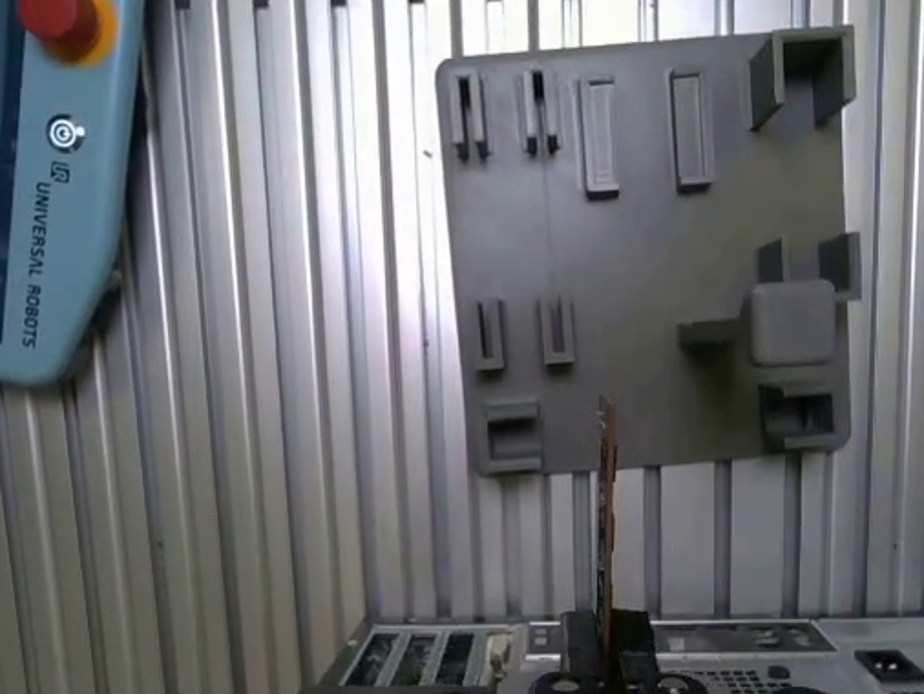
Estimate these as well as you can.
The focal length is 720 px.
How wide should I open the fingers to get around the plate? Round it. Looks like 20 cm.
Let me know the depth of the blue teach pendant. Round it. It's about 34 cm away.
please estimate depth for the plate
Round it. Around 37 cm.
